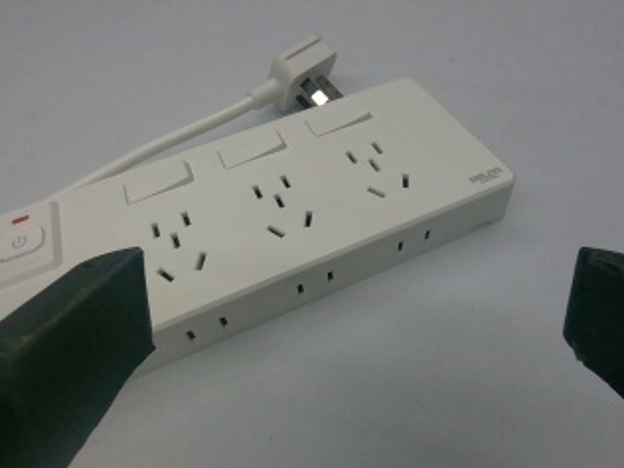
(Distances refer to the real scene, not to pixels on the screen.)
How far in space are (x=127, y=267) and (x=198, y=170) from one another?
0.386ft

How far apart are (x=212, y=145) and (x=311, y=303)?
0.088 metres

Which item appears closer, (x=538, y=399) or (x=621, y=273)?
(x=621, y=273)

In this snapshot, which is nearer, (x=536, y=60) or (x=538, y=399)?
(x=538, y=399)

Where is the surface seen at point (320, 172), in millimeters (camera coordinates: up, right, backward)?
(26, 4, -185)

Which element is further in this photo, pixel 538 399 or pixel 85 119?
pixel 85 119

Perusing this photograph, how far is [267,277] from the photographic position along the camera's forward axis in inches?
6.11

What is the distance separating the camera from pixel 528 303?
0.165 m

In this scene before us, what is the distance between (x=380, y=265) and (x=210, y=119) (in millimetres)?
117

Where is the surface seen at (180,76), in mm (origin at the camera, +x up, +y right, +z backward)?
(106, -88, -289)

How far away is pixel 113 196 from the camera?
187 millimetres

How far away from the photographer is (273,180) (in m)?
0.184

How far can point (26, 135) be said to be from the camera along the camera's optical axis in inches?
10.40

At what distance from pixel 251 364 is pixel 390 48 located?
226 millimetres

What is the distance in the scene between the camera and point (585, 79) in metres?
0.246

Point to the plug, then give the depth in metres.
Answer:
(305, 68), 0.226 metres

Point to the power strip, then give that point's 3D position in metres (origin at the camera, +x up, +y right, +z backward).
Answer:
[273,214], at (0.008, -0.015, -0.173)

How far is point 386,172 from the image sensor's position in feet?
0.595

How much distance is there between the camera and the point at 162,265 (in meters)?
0.162
